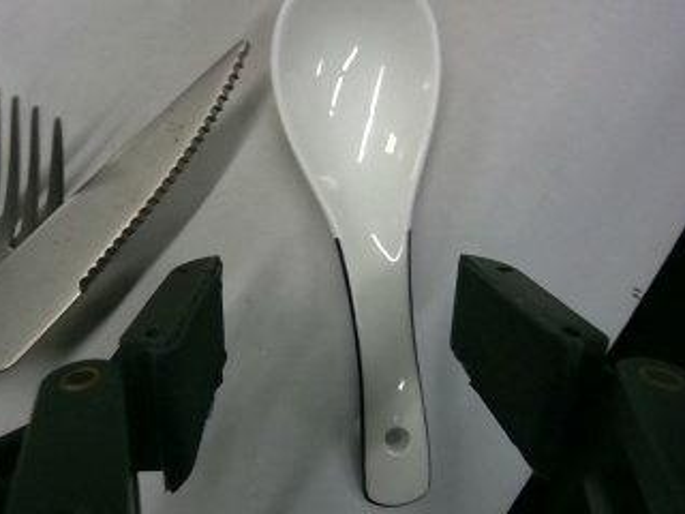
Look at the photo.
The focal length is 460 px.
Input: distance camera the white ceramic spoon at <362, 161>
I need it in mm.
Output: It's about 117 mm away.
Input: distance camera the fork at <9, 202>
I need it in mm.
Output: It's about 116 mm away.
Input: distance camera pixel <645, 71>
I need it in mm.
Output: It's about 142 mm away.
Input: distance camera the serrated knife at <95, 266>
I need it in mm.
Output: It's about 104 mm away.
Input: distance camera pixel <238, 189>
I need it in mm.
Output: It's about 125 mm away.
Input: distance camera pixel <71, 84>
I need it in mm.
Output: It's about 122 mm away.
